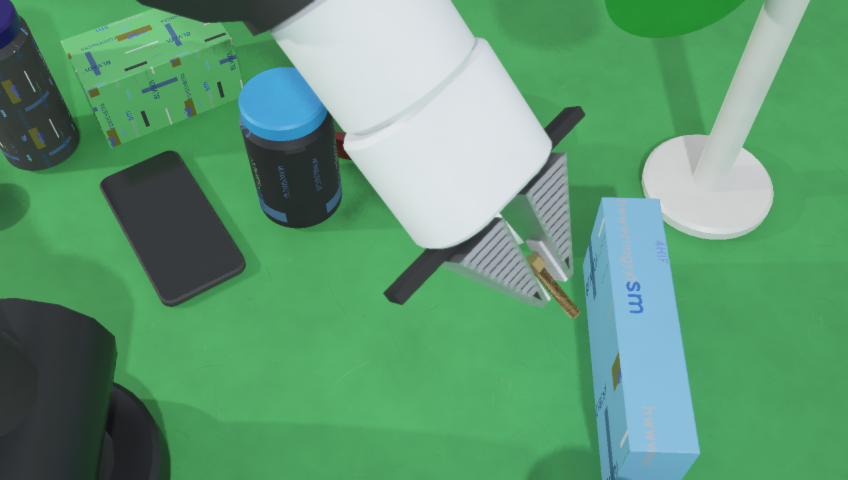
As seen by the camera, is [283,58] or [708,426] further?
[283,58]

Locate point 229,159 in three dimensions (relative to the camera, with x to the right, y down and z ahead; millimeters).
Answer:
(-169, -70, 735)

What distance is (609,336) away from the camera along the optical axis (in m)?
0.560

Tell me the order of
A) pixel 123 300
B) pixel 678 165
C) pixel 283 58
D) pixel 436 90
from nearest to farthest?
1. pixel 436 90
2. pixel 123 300
3. pixel 678 165
4. pixel 283 58

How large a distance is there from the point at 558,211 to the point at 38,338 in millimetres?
295

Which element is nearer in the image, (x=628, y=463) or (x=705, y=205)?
(x=628, y=463)

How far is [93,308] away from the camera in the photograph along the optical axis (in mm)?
649

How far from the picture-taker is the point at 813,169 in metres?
0.730

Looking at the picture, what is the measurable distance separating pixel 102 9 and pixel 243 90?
1.068 ft

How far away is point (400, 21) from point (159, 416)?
391mm

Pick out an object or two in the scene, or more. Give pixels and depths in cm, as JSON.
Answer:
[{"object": "box", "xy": [153, 71], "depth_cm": 70.6}, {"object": "phone", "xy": [172, 228], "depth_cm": 68.3}]

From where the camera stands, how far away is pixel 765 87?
1.975ft

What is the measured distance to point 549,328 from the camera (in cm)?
64.0

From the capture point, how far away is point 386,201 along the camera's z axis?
36.3 cm

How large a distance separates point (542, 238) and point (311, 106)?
0.890ft

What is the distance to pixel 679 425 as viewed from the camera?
50.1 centimetres

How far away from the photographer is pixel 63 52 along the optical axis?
0.812 meters

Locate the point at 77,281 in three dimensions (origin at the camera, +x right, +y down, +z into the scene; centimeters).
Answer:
(-27.1, 3.2, 66.3)
